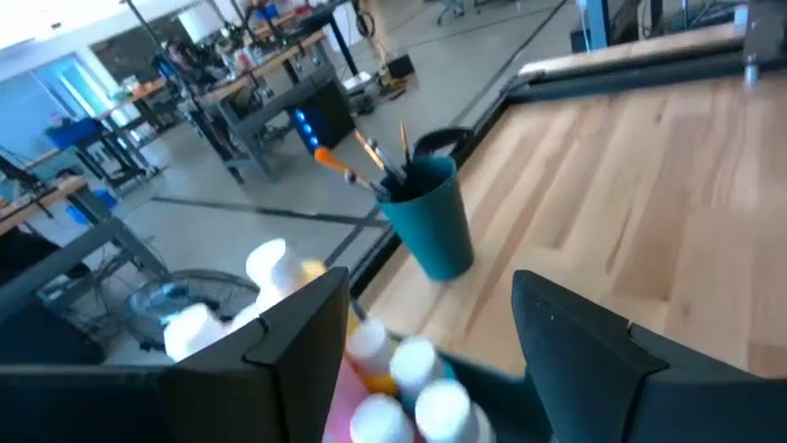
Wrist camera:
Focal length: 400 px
Question: Scanning the photo from top to bottom, do you reach the white cap at column 381, row 425 before the teal cup?
Options: yes | no
Answer: no

Question: A gripper starting at the camera moves straight at a fixed speed. Which of the teal cup or the white cap at column 381, row 425 takes more time to reach?
Options: the teal cup | the white cap
Answer: the teal cup

Question: If the camera may only move in a straight line, which of the white cap at column 381, row 425 or the teal cup is the shorter trip to bump?
Options: the teal cup | the white cap
Answer: the white cap

